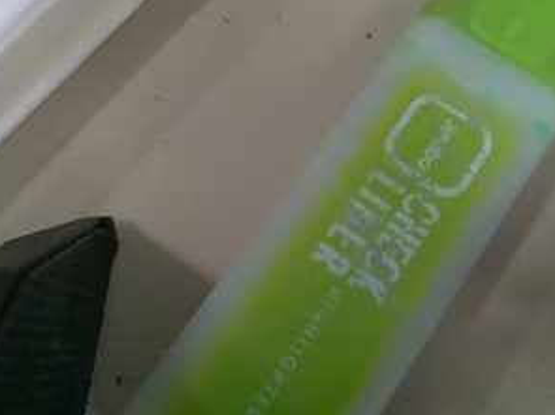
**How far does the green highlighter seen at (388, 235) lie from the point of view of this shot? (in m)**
0.089

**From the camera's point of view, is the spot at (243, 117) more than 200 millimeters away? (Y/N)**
N

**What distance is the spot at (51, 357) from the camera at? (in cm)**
8.1

